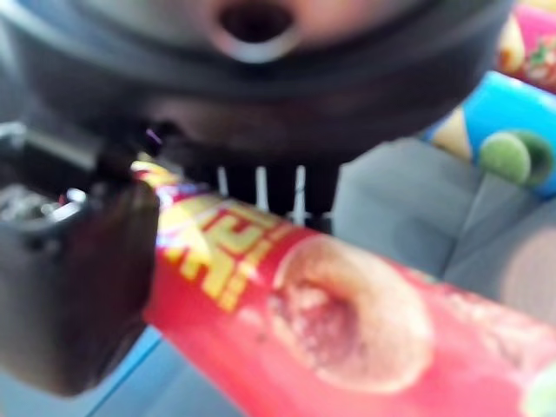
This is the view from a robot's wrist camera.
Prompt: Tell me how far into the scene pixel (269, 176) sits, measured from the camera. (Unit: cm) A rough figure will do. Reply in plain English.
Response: Pixel (269, 176) appears at a camera distance of 11cm.

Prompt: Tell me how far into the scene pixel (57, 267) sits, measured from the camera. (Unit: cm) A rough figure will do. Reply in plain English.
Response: Pixel (57, 267) appears at a camera distance of 5cm.

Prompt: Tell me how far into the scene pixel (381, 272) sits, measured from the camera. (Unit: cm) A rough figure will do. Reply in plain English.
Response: Pixel (381, 272) appears at a camera distance of 7cm.

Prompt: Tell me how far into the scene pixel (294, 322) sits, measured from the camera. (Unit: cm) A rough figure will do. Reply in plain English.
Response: Pixel (294, 322) appears at a camera distance of 7cm.

